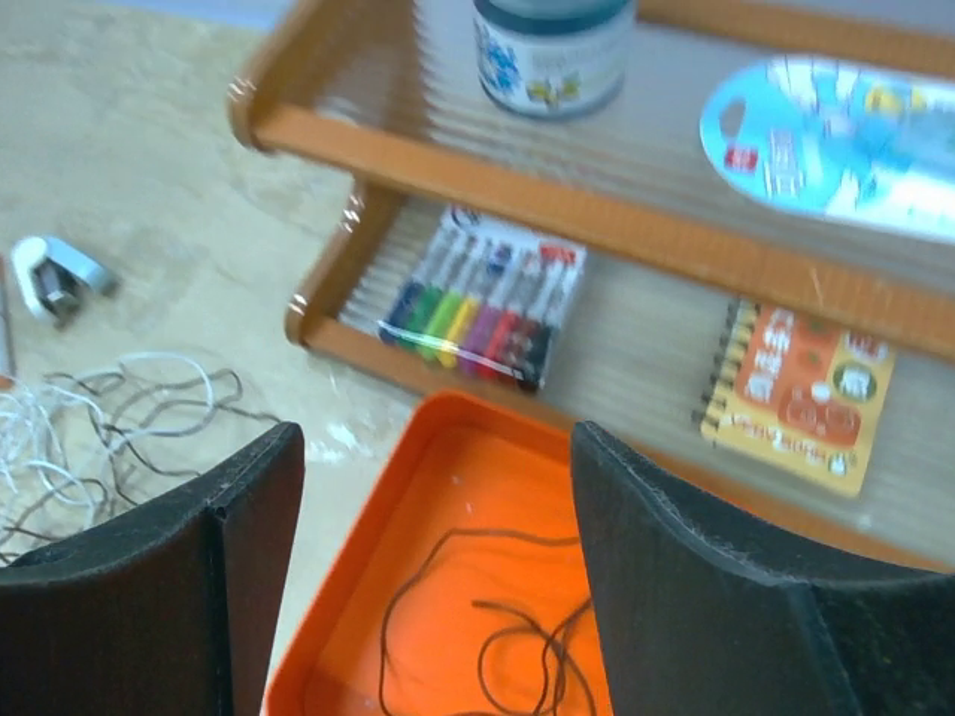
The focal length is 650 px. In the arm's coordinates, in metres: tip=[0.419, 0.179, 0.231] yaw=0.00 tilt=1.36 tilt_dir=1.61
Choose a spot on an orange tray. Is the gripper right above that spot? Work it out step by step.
Orange tray: pixel (475, 476)
Going straight down, the gripper lands at: (501, 578)
Gap right in the picture ≈ -0.013 m
Gap up in the picture ≈ 0.056 m
Picture right, in the arm's axes = (cos(yaw), sin(yaw)) = (cos(0.00), sin(0.00)) = (1.000, 0.000)
Picture up, in the arm's axes = (-sin(yaw), cos(yaw)) = (0.000, 1.000)
Move = gap right * picture right + gap up * picture up = -0.013 * (1.000, 0.000) + 0.056 * (0.000, 1.000) = (-0.013, 0.056) m
Target = tip + move = (0.419, 0.179) + (-0.013, 0.056) = (0.406, 0.235) m
Length of the move = sqrt((-0.013)^2 + 0.056^2) = 0.057 m
Lined up (within 0.02 m)? 0.057 >= 0.02, so no
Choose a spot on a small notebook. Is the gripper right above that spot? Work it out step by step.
Small notebook: pixel (796, 396)
Going straight down, the gripper lands at: (501, 578)
Gap right in the picture ≈ 0.161 m
Gap up in the picture ≈ 0.085 m
Picture right, in the arm's axes = (cos(yaw), sin(yaw)) = (cos(0.00), sin(0.00)) = (1.000, 0.000)
Picture up, in the arm's axes = (-sin(yaw), cos(yaw)) = (0.000, 1.000)
Move = gap right * picture right + gap up * picture up = 0.161 * (1.000, 0.000) + 0.085 * (0.000, 1.000) = (0.161, 0.085) m
Target = tip + move = (0.419, 0.179) + (0.161, 0.085) = (0.580, 0.264) m
Length of the move = sqrt(0.161^2 + 0.085^2) = 0.182 m
Lined up (within 0.02 m)? 0.182 >= 0.02, so no
